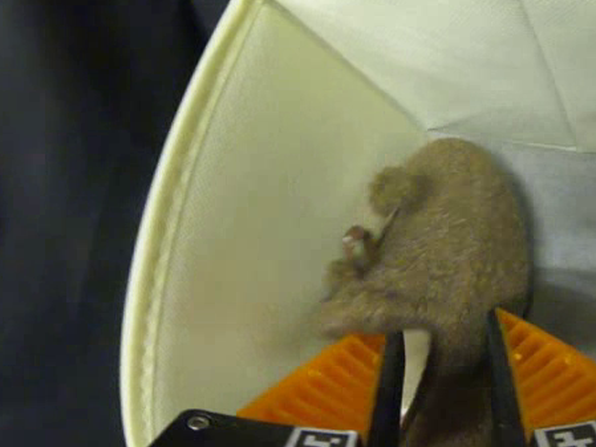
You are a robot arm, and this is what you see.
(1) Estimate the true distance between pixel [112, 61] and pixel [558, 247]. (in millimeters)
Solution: 689 mm
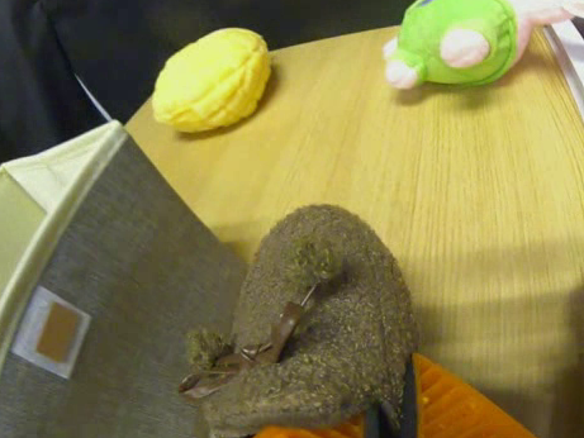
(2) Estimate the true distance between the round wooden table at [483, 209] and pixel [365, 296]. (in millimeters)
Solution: 181 mm
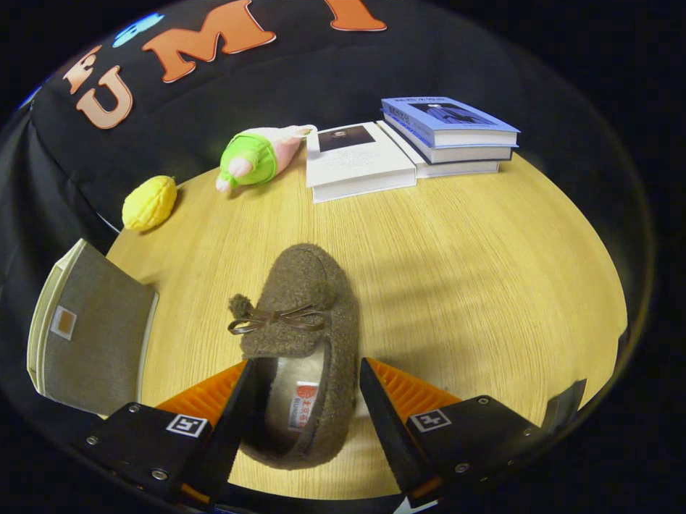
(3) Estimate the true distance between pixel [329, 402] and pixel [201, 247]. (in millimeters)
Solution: 353 mm
